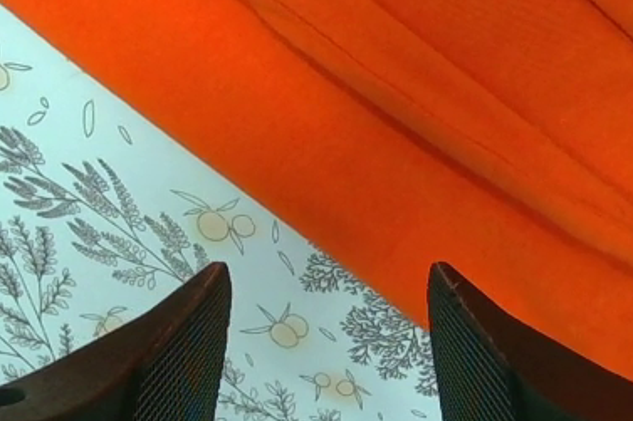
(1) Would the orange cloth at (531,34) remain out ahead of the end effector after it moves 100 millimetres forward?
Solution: Nope
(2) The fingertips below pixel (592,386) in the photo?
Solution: Nope
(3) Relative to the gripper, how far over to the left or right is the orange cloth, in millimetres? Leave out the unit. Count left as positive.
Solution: -59
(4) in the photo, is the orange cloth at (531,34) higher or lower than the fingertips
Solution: Higher
